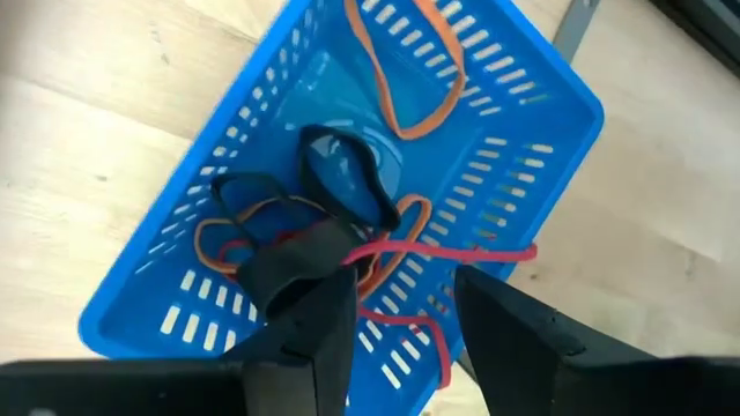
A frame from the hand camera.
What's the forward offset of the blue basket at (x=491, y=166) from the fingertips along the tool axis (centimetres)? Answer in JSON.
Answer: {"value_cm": 7.2}
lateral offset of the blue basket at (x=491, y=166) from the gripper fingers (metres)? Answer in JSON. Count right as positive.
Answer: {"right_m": 0.044}
